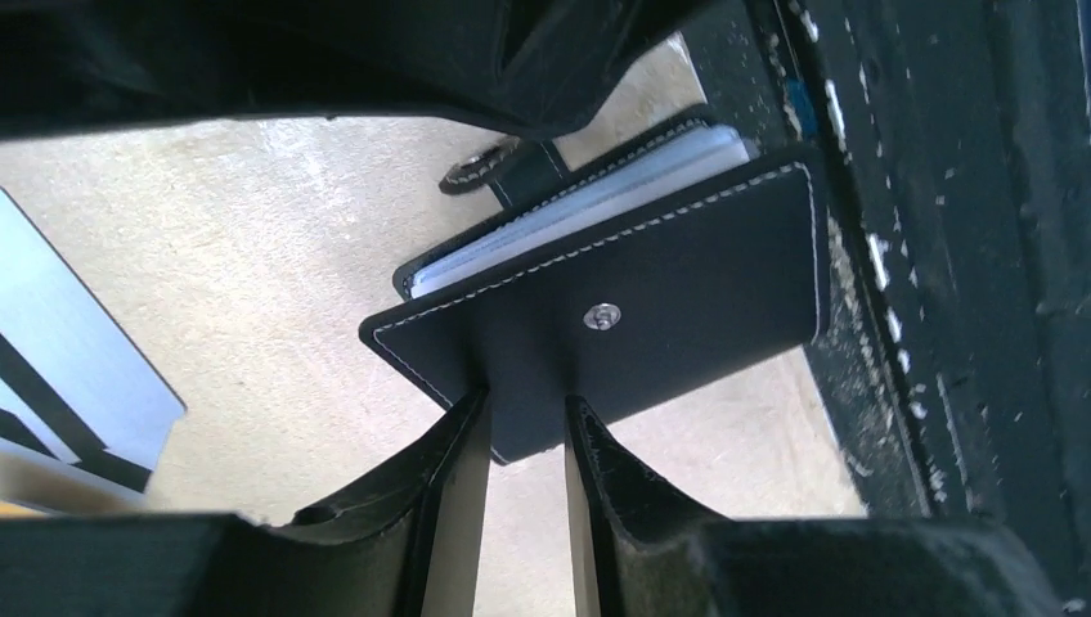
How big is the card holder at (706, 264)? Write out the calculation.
Actual span ≈ 10.5 cm
Edge pixels: (428, 394), (826, 233)
Apparent span = sqrt((826 - 428)^2 + (394 - 233)^2) = 429 px
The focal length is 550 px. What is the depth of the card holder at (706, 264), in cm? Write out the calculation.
Depth = focal length * actual span / apparent span = 550 * 10.5 / 429 = 13.5 cm
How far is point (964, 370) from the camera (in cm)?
17.6
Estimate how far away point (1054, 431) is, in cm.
18.4
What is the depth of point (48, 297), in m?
0.17
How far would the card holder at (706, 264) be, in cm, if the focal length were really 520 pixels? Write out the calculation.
Depth = focal length * actual span / apparent span = 520 * 10.5 / 429 = 12.7 cm
